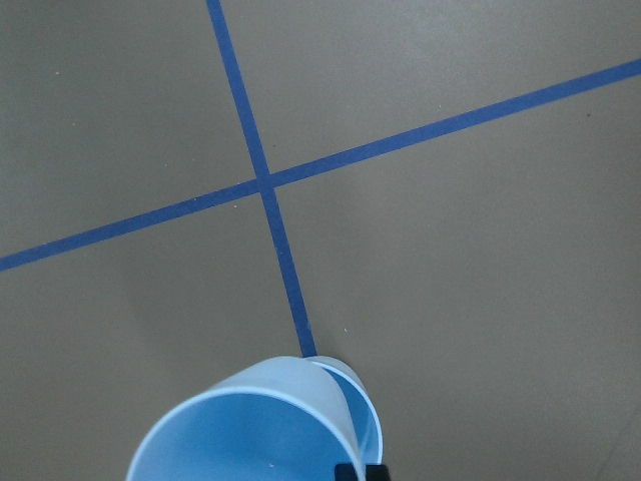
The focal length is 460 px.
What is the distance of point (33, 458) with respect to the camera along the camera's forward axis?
1.073 ft

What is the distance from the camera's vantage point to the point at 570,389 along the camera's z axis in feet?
0.938

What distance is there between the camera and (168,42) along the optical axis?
340mm

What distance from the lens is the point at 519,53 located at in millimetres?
307

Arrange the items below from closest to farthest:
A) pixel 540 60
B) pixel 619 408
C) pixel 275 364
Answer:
pixel 275 364
pixel 619 408
pixel 540 60

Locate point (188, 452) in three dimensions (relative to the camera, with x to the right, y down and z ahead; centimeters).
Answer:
(-5.6, 9.1, 19.6)

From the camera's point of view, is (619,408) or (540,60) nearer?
(619,408)

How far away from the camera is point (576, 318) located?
28.9 centimetres

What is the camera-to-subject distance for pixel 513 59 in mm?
307

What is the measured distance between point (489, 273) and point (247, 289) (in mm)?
160

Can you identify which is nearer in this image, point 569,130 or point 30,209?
point 569,130

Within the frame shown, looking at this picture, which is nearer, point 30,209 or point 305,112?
point 305,112

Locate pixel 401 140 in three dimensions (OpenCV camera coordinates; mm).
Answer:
(54, -66, 312)

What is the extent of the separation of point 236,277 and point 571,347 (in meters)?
0.221

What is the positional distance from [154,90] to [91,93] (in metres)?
0.050

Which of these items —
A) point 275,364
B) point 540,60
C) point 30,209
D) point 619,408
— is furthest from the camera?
point 30,209

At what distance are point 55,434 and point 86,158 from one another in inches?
7.84

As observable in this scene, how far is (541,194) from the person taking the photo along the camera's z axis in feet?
0.977

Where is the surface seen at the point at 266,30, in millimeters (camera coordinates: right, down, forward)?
(-39, -149, 331)

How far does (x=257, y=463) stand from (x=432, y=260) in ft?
0.528

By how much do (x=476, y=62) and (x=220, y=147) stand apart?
18.4cm

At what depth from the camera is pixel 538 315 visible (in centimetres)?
29.2

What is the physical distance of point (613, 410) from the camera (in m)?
0.282
